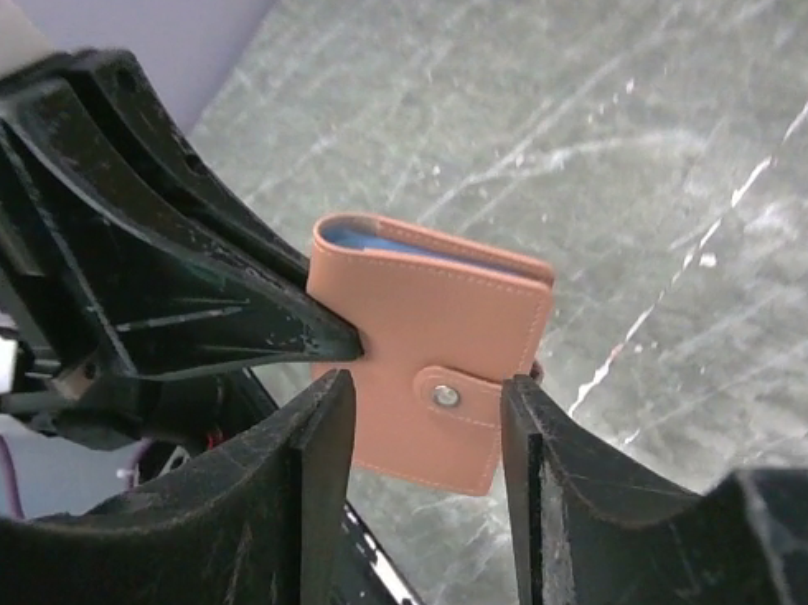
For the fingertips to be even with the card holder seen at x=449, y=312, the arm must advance 47 millimeters.
